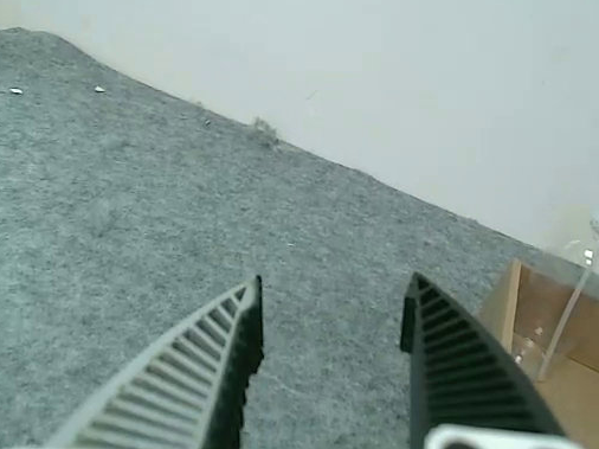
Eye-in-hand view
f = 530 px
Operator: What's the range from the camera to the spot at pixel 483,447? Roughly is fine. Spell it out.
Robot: seventy-five millimetres
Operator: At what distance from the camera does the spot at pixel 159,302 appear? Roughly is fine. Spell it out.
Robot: three hundred seventeen millimetres
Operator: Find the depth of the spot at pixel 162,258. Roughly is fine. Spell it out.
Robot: three hundred forty-nine millimetres
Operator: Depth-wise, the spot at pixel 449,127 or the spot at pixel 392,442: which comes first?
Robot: the spot at pixel 392,442
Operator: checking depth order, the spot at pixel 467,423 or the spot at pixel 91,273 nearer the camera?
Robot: the spot at pixel 467,423
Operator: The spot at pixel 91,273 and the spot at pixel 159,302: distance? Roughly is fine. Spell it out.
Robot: forty-six millimetres
